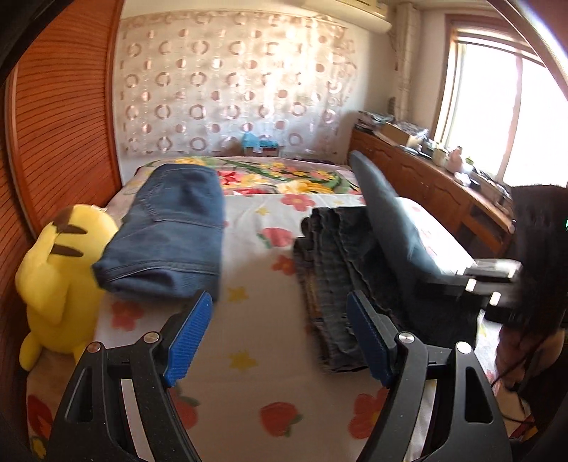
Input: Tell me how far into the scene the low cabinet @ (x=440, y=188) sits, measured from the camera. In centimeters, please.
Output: about 119.4 centimeters
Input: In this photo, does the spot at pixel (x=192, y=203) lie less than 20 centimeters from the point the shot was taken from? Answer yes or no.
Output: no
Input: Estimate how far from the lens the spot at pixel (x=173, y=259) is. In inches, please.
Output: about 8.3 inches
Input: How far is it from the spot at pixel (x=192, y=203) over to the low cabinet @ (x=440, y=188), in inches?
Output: about 61.7 inches
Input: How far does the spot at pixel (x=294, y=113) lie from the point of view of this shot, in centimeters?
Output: about 180.2 centimeters
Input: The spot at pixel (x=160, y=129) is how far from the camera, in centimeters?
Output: about 156.6 centimeters
